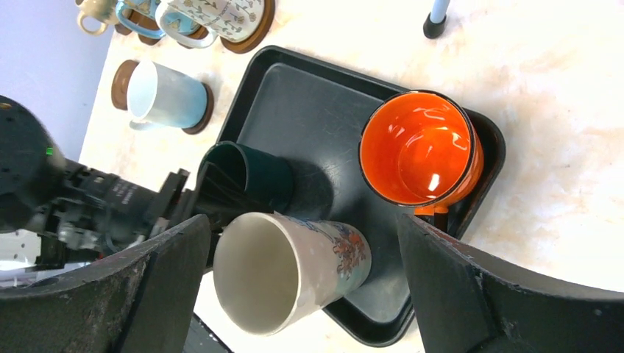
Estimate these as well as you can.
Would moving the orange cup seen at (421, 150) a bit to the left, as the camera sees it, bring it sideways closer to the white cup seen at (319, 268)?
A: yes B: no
A
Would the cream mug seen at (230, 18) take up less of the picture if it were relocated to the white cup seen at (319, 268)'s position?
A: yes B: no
B
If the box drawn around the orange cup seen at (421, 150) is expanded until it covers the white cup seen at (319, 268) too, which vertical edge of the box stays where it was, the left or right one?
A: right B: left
A
